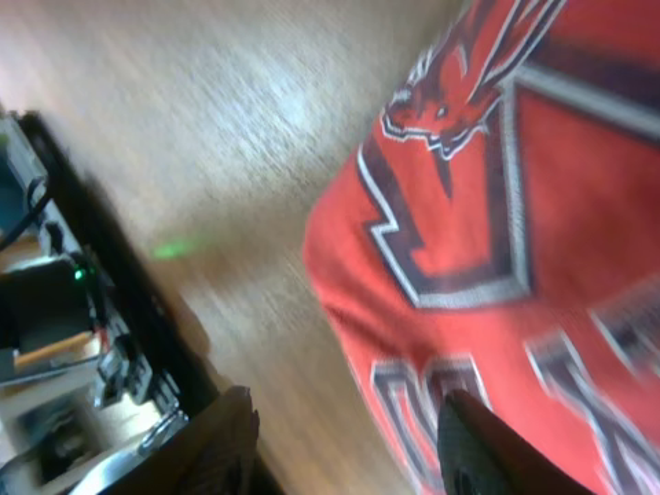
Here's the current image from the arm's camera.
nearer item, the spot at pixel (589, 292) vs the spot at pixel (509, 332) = The spot at pixel (589, 292).
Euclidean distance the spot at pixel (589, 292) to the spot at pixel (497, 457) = 9.4 cm.
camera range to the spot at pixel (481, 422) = 7.4 cm.
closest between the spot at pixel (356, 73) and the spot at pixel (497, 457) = The spot at pixel (497, 457).
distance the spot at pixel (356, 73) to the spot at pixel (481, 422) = 14.7 cm.
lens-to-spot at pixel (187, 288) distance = 32.0 cm.
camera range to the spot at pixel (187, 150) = 27.8 cm.
